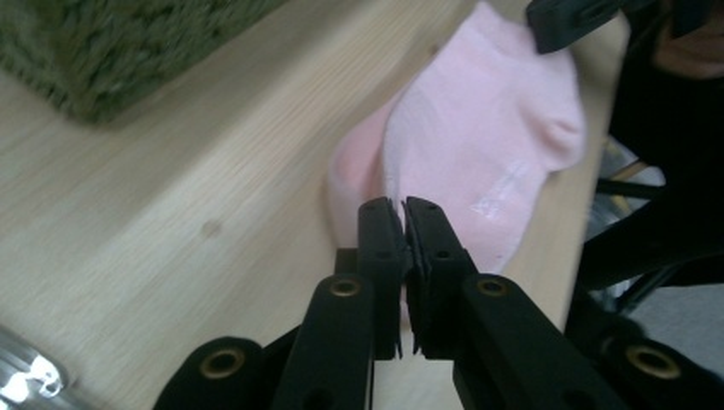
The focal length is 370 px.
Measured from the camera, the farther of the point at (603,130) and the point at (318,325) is the point at (603,130).
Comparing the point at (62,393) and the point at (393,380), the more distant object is the point at (393,380).
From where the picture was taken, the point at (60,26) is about eight centimetres away.
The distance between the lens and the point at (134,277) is eleven centimetres.
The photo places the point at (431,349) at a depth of eight centimetres.
